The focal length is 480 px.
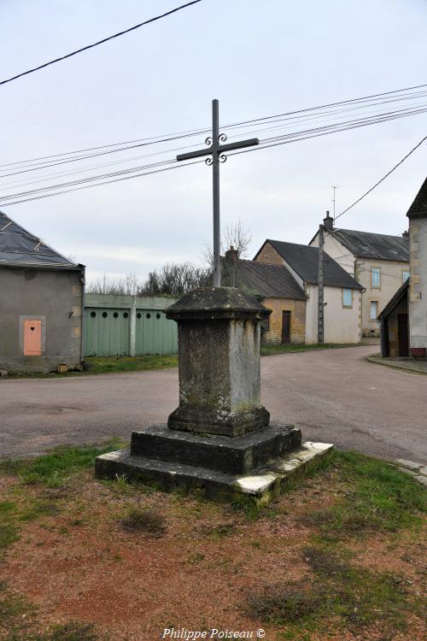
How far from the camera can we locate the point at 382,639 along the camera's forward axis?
2166mm

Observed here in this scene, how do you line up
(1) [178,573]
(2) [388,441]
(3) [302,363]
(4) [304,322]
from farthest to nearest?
(4) [304,322], (3) [302,363], (2) [388,441], (1) [178,573]

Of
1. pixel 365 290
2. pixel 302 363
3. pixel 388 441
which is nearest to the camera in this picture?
pixel 388 441

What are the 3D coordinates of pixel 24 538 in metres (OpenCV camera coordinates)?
(-1.22, 1.40, 3.12)

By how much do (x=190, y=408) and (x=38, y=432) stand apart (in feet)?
9.68

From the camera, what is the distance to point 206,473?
12.8ft

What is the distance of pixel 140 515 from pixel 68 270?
11962 millimetres

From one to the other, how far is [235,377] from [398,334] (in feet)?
60.8

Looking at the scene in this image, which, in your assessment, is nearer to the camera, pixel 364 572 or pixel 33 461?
pixel 364 572

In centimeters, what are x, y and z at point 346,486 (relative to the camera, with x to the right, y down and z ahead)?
(115, 143, 418)

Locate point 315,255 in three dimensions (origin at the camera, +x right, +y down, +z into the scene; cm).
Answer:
(754, -476, 3572)

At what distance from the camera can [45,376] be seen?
13.7 metres

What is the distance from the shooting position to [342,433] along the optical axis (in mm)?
6668

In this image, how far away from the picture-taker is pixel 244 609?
2.38 meters

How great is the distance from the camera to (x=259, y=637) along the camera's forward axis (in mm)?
2174

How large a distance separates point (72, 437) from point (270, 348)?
21.0 metres

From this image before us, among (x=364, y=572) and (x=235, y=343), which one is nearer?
(x=364, y=572)

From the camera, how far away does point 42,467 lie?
4.53 m

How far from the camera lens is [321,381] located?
12727 millimetres

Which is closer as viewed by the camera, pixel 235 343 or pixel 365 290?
pixel 235 343

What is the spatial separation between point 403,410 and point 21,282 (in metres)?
10.7

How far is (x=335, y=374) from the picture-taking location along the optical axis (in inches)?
569

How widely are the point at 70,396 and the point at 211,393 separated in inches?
245
